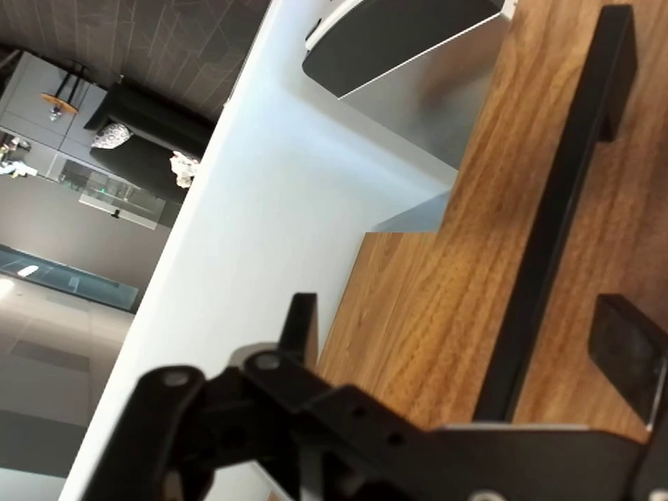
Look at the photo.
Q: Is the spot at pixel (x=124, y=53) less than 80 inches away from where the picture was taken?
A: nope
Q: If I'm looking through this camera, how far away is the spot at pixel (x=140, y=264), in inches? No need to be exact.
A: 263 inches
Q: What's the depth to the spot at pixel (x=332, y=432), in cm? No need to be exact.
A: 9 centimeters
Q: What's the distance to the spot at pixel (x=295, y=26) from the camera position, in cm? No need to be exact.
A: 93 centimeters
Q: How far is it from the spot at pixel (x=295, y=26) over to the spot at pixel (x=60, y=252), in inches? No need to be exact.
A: 256 inches
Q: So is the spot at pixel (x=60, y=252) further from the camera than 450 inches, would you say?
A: nope
